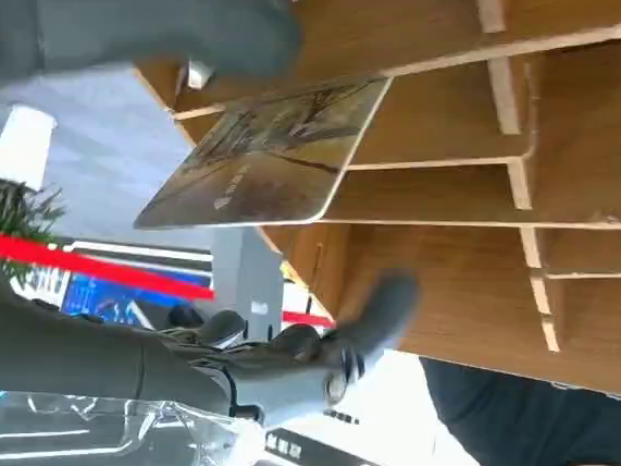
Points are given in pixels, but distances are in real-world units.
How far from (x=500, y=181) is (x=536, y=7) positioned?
5.5cm

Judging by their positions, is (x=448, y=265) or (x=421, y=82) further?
(x=448, y=265)

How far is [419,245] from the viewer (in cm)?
22.7

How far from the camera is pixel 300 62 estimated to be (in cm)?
12.0

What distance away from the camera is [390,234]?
0.776 feet

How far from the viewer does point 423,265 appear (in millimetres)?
222

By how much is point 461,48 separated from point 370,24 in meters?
0.03

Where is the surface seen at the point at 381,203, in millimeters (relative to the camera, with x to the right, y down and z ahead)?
(23, -10, 156)

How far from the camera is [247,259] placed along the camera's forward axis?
131.1 centimetres

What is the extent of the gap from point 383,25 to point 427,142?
3.0 centimetres

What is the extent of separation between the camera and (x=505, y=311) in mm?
198

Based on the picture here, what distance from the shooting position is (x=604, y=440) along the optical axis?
69.9cm

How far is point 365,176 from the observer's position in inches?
6.49

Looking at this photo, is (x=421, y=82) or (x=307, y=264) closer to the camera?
(x=421, y=82)

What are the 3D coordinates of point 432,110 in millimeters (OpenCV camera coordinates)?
(31, -32, 124)

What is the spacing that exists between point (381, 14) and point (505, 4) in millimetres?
29

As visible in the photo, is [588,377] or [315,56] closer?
[315,56]

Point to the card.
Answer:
(270, 157)
